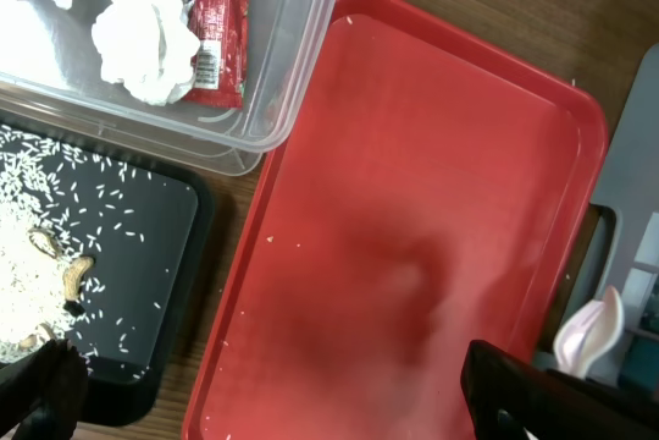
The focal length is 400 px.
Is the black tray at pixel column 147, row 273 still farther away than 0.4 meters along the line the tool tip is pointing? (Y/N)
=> N
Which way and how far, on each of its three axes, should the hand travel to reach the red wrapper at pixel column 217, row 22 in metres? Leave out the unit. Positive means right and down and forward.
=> [-0.039, -0.076, +0.237]
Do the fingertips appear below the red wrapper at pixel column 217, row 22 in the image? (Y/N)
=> Y
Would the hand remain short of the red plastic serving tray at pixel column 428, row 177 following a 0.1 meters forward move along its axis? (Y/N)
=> Y
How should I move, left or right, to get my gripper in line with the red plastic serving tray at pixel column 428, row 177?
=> right
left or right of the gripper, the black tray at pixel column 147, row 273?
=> left
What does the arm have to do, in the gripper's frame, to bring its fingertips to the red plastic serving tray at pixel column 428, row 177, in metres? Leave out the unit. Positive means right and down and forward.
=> [+0.135, +0.045, +0.254]
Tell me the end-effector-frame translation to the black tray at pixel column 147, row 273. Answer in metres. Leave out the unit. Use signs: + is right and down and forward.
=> [-0.097, +0.096, +0.183]
